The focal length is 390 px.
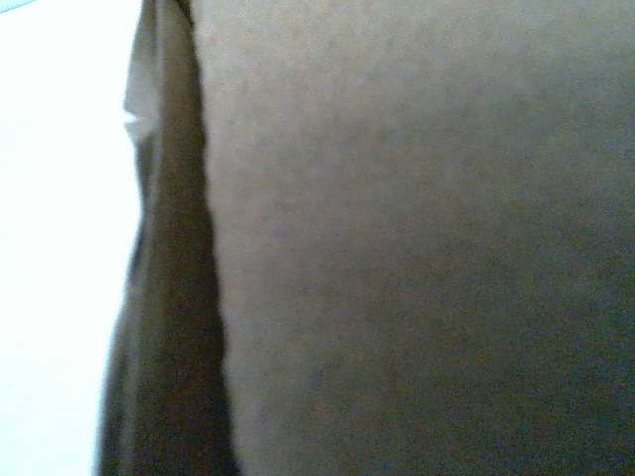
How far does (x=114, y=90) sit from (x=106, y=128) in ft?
0.11

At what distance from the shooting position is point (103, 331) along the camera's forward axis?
0.650ft

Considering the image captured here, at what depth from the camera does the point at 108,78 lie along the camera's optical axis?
0.896ft

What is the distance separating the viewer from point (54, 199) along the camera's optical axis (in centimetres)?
24.0

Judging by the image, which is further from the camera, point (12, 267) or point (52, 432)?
point (12, 267)

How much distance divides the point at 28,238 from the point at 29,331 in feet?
0.20

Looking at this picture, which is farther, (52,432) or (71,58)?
(71,58)

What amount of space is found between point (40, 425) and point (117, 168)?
0.14m

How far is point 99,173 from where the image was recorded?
0.788 feet

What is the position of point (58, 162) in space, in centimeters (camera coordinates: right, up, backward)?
(-17.0, 4.9, -25.2)

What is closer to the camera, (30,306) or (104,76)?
(30,306)

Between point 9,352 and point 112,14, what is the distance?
0.26 metres

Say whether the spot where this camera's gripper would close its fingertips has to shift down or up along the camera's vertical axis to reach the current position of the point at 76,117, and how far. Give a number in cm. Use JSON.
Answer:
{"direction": "up", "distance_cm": 11.7}

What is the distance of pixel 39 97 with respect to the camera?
282mm

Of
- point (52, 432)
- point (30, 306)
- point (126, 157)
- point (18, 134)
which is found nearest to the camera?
point (52, 432)

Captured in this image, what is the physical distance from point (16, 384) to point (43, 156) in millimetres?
145

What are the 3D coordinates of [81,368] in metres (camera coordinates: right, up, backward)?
(-0.118, -0.065, -0.193)

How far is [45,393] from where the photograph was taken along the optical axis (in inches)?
7.55

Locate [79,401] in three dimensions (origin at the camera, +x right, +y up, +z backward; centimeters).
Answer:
(-11.5, -7.9, -18.6)

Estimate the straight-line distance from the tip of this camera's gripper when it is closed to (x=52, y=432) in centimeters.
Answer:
16.6

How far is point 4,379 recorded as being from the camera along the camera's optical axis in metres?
0.20

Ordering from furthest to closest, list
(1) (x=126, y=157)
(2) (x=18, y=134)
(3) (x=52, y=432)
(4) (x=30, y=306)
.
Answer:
(2) (x=18, y=134) → (1) (x=126, y=157) → (4) (x=30, y=306) → (3) (x=52, y=432)

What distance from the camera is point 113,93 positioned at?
0.27m

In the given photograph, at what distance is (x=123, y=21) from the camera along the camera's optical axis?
0.29 m

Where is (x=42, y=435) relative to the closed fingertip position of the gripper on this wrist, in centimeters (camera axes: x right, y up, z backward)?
(-13.3, -6.0, -9.0)

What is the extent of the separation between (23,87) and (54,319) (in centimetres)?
19.4
